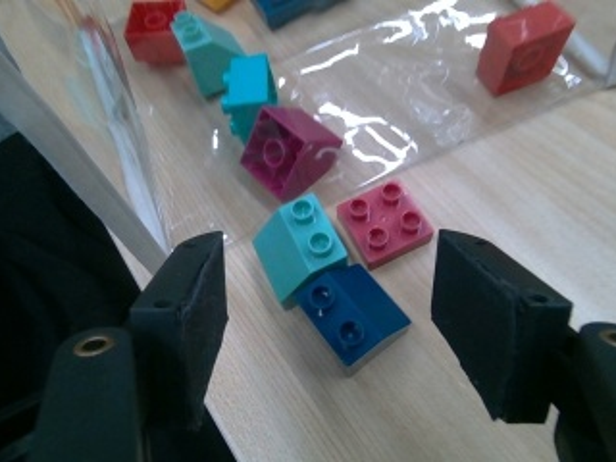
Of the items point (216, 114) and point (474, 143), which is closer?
point (474, 143)

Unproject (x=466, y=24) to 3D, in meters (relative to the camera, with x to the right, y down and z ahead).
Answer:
(0.091, -0.119, 0.242)

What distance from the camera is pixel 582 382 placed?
0.064m

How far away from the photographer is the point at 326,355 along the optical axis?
0.169m

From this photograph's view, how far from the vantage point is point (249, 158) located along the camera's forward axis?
20.0 centimetres

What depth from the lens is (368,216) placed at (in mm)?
182

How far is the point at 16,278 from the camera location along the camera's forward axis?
0.245m

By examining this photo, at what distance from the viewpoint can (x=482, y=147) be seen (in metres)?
0.205

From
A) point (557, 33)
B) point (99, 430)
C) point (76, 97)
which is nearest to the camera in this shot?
point (99, 430)

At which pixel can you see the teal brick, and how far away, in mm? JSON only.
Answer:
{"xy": [301, 247], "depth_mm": 160}

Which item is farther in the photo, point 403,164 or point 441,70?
point 441,70

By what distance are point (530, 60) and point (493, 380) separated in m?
0.178

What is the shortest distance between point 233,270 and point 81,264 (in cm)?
13.1

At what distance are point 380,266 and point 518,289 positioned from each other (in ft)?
0.362

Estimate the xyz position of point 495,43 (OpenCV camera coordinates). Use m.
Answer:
(0.088, -0.089, 0.199)

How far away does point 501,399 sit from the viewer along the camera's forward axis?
0.250 feet

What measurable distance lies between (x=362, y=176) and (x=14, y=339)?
200mm

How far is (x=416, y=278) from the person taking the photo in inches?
7.07
